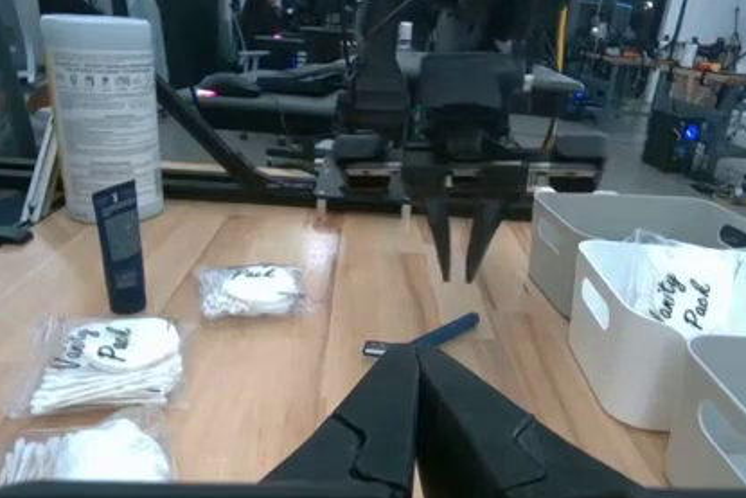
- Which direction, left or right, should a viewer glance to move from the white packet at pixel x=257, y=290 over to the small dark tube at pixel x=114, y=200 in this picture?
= left
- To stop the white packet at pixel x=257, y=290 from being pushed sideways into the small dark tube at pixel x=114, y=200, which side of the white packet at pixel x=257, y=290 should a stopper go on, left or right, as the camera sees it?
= left
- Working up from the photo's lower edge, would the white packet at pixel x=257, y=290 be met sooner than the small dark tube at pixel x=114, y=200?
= yes
